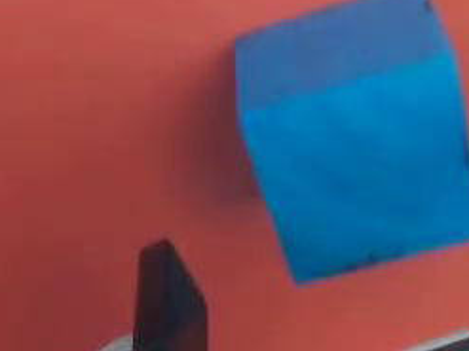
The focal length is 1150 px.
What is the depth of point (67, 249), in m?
0.336
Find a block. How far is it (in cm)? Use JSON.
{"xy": [361, 128], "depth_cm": 24.6}
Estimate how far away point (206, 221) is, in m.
0.330
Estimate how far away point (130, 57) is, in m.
0.302
